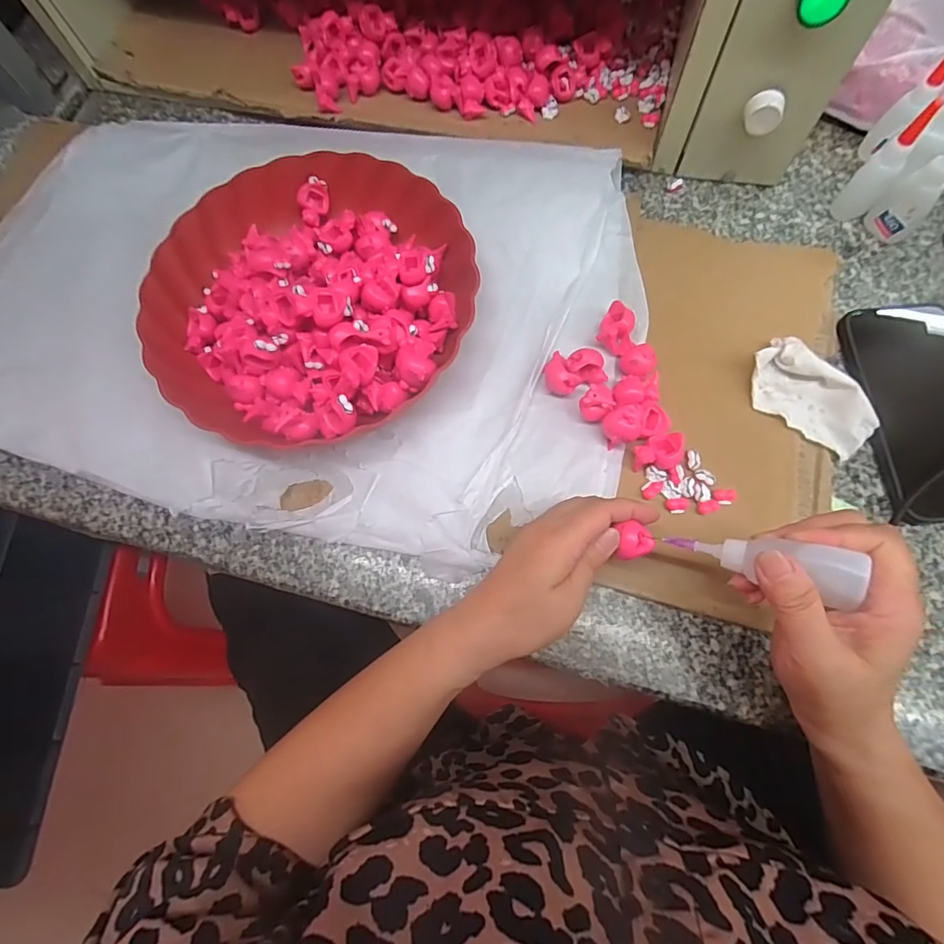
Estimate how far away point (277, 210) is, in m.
0.340
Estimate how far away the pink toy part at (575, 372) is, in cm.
35.8
